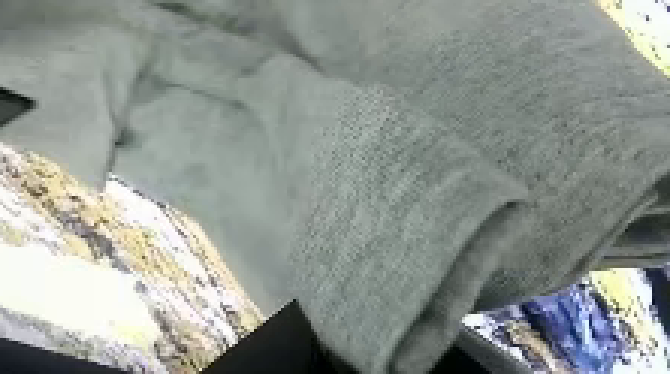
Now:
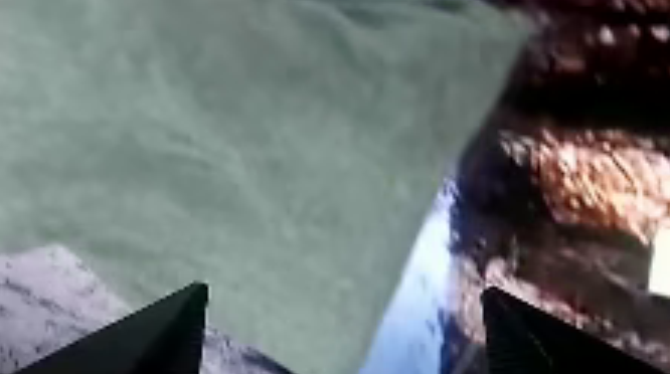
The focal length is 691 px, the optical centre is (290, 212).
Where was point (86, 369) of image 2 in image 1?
on the gripper
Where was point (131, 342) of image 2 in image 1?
on the gripper
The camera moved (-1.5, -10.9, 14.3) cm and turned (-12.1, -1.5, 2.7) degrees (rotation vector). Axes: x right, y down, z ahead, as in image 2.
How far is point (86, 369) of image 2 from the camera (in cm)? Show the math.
Same point in image 1: it moves with the camera, so can't triangulate
Depth ≈ 12.3 cm
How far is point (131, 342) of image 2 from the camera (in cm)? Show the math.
Same point in image 1: it moves with the camera, so can't triangulate
Depth ≈ 13.6 cm
